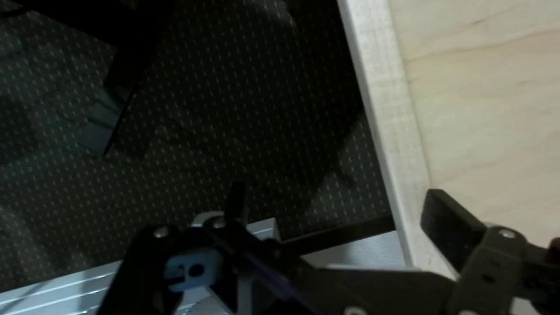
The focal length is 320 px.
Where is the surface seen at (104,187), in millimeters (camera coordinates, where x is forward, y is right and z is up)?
(903, -494, -79)

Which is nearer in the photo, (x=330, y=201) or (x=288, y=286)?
(x=288, y=286)

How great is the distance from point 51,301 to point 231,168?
0.479 m

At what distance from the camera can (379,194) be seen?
89.7 centimetres

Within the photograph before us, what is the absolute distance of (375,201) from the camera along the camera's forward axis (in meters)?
0.902

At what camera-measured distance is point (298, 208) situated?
0.916 metres

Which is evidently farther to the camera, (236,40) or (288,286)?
(236,40)

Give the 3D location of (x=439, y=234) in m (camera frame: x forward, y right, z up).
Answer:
(0.144, 0.072, -0.034)

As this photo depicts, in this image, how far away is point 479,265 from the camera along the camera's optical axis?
0.299ft

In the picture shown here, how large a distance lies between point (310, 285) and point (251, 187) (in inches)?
32.84

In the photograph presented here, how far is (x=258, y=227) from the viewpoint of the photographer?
2.330 ft

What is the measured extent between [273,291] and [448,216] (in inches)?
3.64

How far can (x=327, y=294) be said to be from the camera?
0.074 metres

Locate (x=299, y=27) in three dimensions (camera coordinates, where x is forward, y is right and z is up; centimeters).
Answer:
(82.4, 5.0, 33.8)

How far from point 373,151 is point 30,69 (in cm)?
95.3

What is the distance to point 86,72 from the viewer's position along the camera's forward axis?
2.829 feet

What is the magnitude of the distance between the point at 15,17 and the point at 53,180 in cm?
44.6

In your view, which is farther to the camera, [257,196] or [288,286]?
[257,196]

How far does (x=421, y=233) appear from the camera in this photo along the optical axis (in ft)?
0.591

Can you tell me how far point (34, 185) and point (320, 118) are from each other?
82.3 cm

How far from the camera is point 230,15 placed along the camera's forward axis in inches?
32.56
